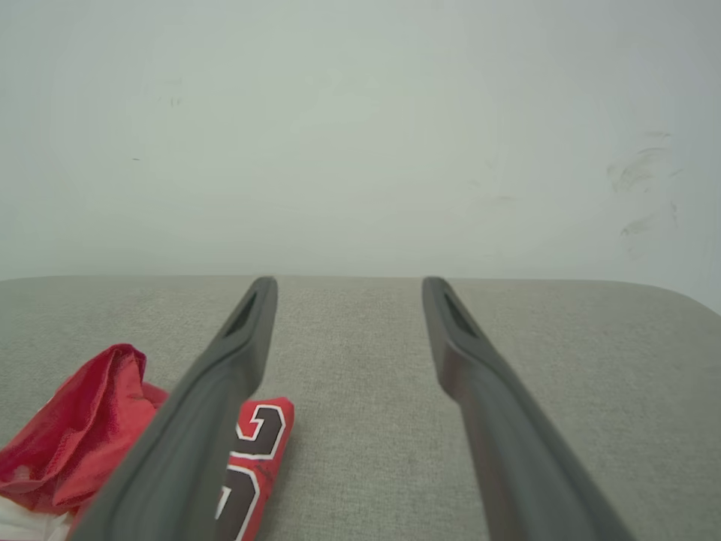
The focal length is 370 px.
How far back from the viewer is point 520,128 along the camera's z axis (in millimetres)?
568

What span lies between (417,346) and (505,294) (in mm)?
167

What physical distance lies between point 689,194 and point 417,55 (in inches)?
18.79

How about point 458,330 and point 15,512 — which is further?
point 15,512

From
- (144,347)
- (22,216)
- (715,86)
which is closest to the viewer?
(144,347)

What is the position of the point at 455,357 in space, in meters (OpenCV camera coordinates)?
(0.021, 0.019, 0.082)

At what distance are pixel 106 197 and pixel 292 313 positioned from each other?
55.7 centimetres

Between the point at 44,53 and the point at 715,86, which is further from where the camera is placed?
the point at 44,53

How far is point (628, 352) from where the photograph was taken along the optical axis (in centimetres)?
34.2

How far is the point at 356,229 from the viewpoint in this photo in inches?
26.06

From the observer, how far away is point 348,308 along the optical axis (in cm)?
42.4

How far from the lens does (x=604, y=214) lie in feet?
1.973

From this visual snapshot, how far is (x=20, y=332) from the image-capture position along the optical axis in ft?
1.331

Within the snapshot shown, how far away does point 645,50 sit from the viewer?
0.508 m

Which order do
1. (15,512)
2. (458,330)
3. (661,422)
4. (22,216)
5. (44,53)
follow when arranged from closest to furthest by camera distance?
(458,330) < (15,512) < (661,422) < (44,53) < (22,216)

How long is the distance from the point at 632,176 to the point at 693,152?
0.089 metres

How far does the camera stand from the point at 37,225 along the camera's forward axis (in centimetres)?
75.6

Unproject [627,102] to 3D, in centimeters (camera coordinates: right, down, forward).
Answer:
(39.2, -24.7, 53.6)

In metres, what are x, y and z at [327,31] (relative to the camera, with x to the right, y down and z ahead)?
(-0.051, -0.366, 0.547)

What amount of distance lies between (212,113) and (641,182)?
2.324 ft

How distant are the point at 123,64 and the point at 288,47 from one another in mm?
301

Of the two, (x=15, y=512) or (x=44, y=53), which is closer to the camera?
(x=15, y=512)

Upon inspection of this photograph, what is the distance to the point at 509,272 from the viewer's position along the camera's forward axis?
65.8cm
